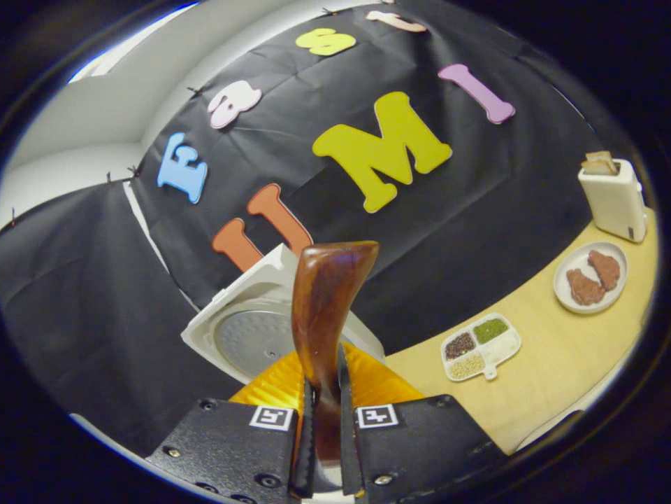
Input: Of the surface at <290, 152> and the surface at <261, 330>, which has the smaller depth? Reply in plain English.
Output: It's the surface at <261, 330>.
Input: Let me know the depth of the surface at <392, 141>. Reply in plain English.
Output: The depth is 55.7cm.
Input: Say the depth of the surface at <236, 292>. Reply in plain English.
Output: 18.4cm.
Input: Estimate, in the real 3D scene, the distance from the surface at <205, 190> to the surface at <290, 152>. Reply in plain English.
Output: My estimate is 31.3cm.
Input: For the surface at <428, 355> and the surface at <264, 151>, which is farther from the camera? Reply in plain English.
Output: The surface at <264, 151> is deeper.
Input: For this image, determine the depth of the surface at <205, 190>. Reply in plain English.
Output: I'd estimate 62.6cm.
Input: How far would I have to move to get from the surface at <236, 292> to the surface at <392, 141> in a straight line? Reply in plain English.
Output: Estimated: 60.1cm.
